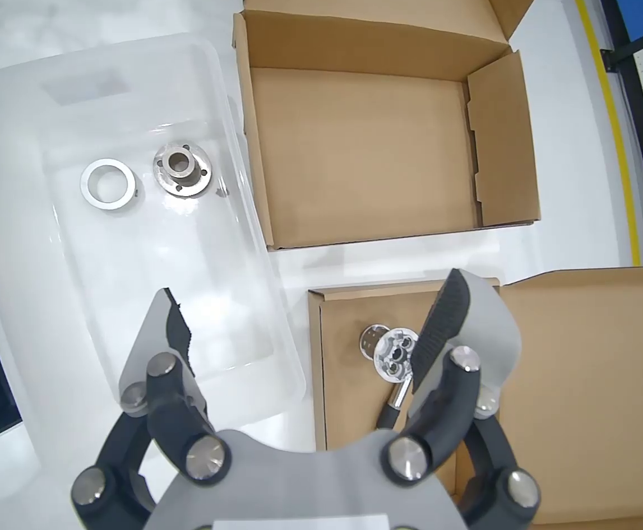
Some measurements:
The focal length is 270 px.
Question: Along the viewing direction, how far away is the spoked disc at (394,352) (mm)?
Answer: The depth is 278 millimeters.

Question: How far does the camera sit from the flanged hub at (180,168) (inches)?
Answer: Roughly 10.4 inches from the viewpoint.

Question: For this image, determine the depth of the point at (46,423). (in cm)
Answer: It's roughly 25.0 centimeters from the lens.

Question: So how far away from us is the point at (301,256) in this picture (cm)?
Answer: Roughly 30.7 centimeters.

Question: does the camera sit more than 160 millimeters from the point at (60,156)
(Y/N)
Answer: Y.

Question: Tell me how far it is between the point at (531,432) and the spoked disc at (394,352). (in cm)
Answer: roughly 19.7 centimeters

